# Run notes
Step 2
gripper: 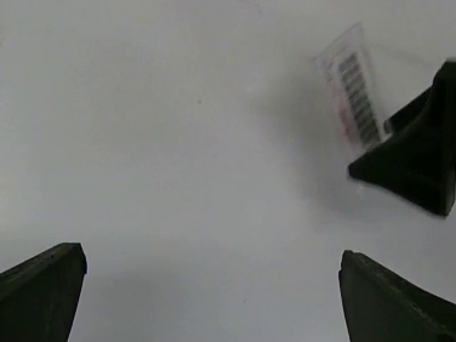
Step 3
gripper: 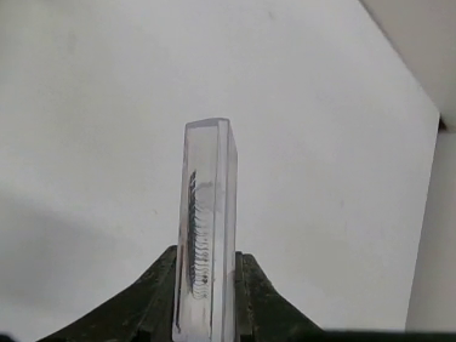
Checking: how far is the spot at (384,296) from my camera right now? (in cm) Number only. 78.1
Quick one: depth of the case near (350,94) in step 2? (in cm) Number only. 35.7
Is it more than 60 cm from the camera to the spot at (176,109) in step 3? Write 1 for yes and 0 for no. 0
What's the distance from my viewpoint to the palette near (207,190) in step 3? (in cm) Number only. 12.9
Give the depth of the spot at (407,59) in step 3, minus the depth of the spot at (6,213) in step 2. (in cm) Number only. 48.2
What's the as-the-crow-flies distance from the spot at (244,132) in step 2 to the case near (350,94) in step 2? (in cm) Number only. 11.2
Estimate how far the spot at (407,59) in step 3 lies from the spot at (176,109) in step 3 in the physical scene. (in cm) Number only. 51.7
